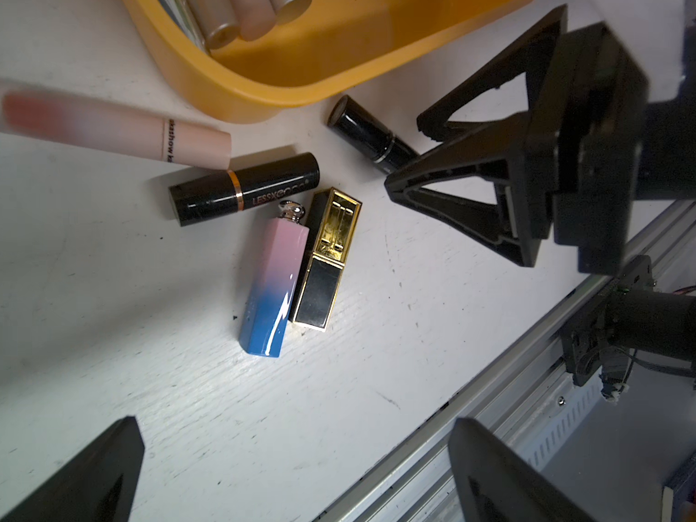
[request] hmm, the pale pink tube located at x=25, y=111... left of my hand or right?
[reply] Left.
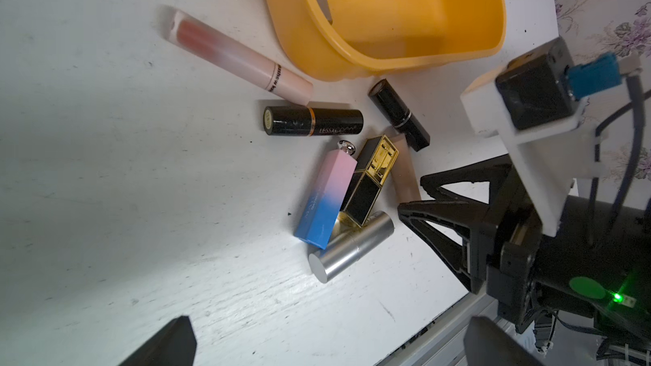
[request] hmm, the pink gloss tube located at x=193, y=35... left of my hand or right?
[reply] Left.
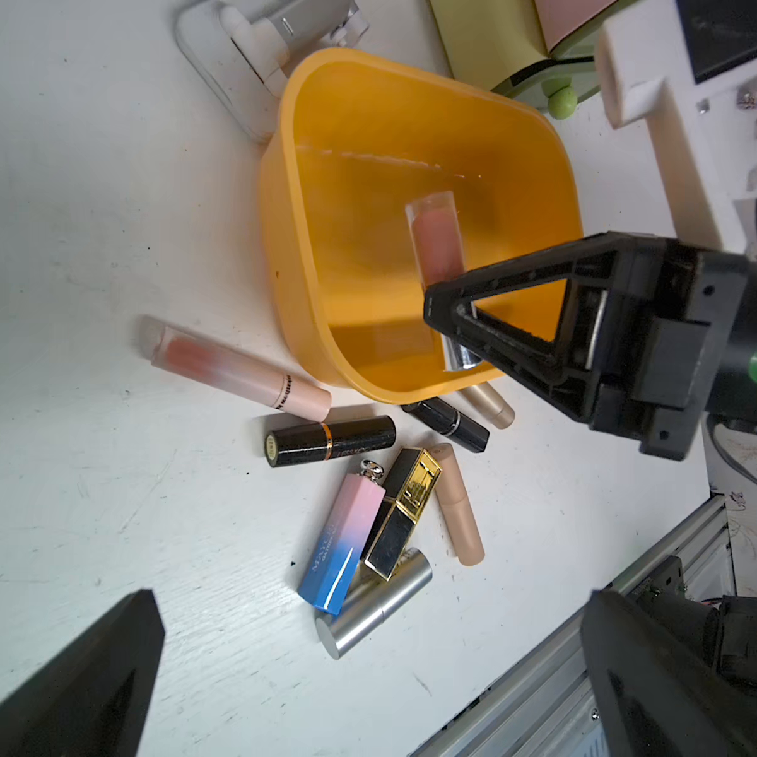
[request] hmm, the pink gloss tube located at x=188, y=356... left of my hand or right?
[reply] Left.
